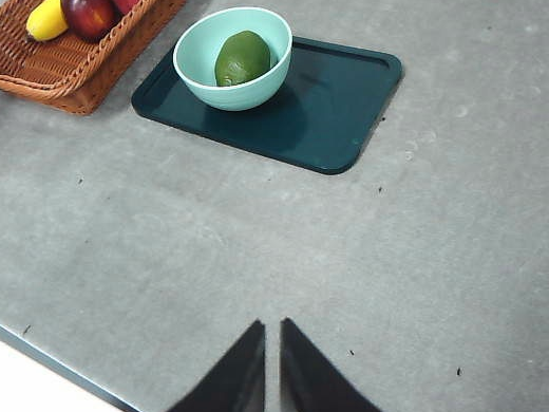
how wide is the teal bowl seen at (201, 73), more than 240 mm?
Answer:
no
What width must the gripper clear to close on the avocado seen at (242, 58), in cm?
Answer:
The avocado seen at (242, 58) has a width of 5.2 cm.
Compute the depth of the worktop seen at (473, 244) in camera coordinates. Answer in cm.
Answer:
In camera coordinates, the worktop seen at (473, 244) has a depth of 38.4 cm.
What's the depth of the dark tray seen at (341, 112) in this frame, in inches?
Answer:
The camera sees the dark tray seen at (341, 112) at a depth of 18.8 in.
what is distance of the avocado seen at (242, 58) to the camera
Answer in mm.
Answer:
The avocado seen at (242, 58) appears at a camera distance of 454 mm.
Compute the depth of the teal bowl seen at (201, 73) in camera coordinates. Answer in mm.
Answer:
The camera sees the teal bowl seen at (201, 73) at a depth of 488 mm.
